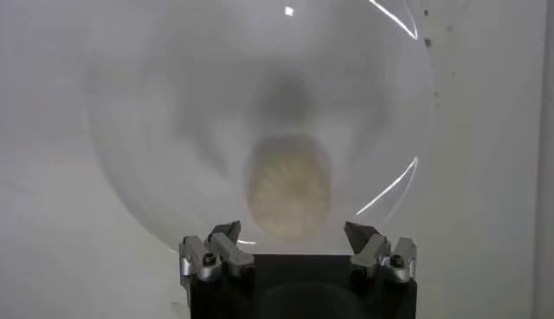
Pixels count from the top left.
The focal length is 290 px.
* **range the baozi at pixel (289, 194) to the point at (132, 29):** 0.207 m.
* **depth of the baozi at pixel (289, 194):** 0.293 m.
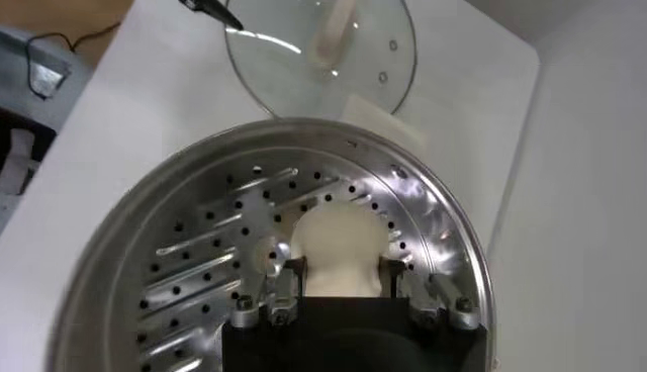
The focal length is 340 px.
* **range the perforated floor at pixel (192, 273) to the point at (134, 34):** 0.327 m.
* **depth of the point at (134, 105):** 0.408 m.
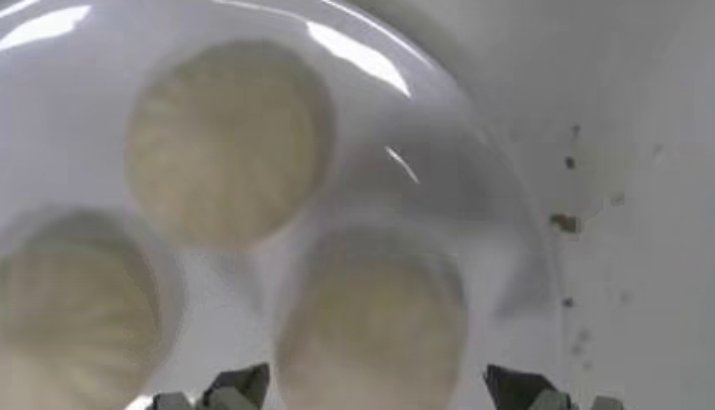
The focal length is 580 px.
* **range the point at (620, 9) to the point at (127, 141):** 0.243 m.
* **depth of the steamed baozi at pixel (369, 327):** 0.255 m.
